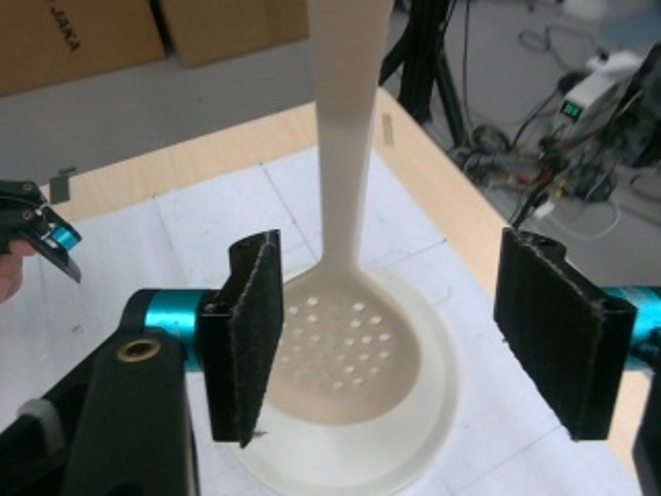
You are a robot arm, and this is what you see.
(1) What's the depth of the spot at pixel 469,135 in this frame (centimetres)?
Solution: 151.9
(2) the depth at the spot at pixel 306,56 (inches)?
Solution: 71.1
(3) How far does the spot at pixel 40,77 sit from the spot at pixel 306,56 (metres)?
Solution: 0.979
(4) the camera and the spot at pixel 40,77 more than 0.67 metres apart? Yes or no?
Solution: Yes.
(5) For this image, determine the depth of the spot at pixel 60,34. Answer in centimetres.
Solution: 156.8
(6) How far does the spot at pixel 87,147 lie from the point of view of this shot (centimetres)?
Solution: 150.5
